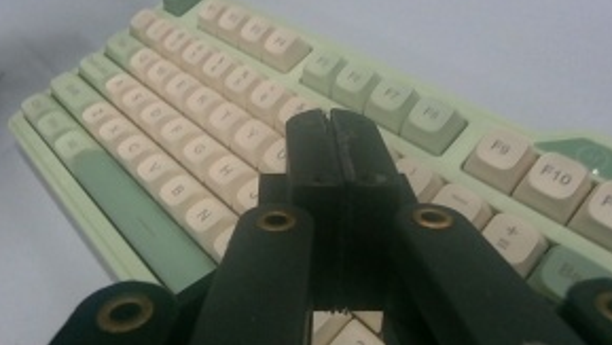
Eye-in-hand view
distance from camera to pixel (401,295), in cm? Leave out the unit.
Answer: 8.0
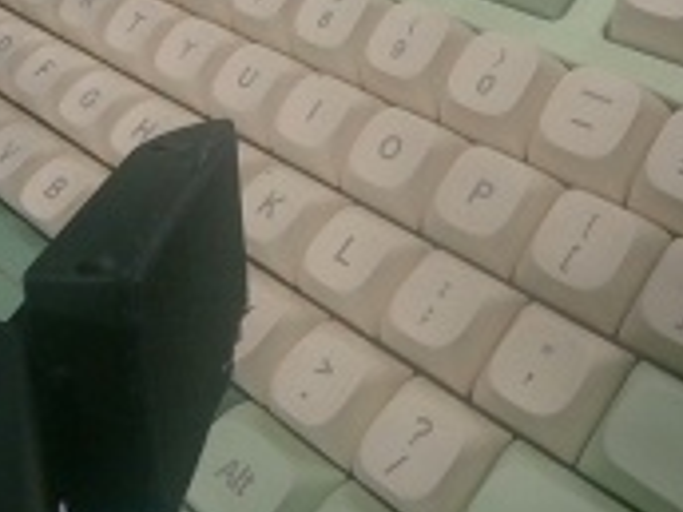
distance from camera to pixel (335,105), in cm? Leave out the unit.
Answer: 15.5
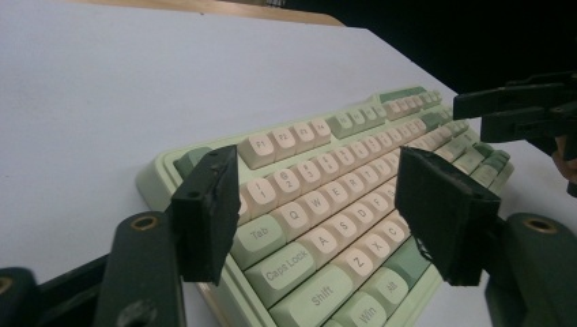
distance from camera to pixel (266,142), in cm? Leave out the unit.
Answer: 17.5
